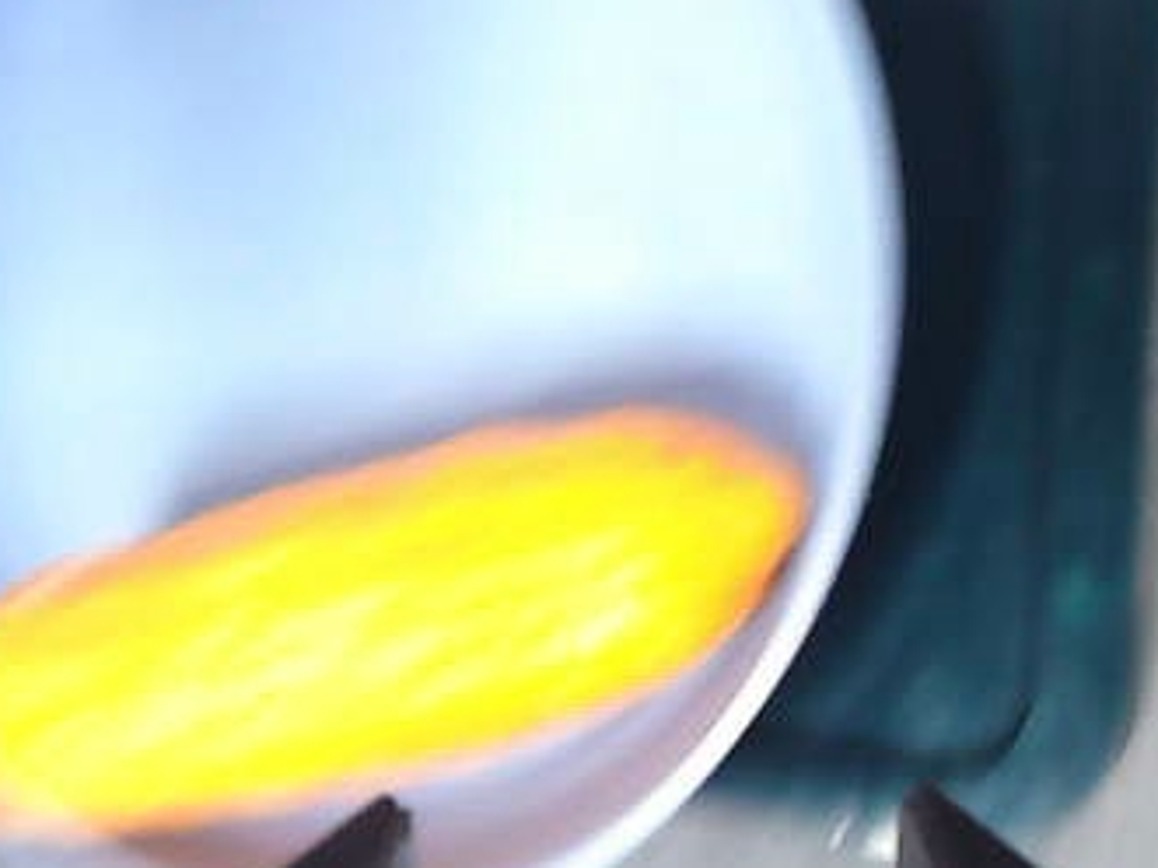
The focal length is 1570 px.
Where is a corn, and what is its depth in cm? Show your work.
Pixel: (355, 628)
Edges: (328, 476), (415, 779)
Size in the image = √((415 − 328)² + (779 − 476)²) = 315 px
Actual size ≈ 4.6 cm
Distance from the camera = focal length × actual size ÷ size in the image = 1570 × 4.6 ÷ 315 = 22.9 cm
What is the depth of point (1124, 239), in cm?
21.1
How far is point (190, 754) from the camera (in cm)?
22.8
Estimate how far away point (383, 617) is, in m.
0.214
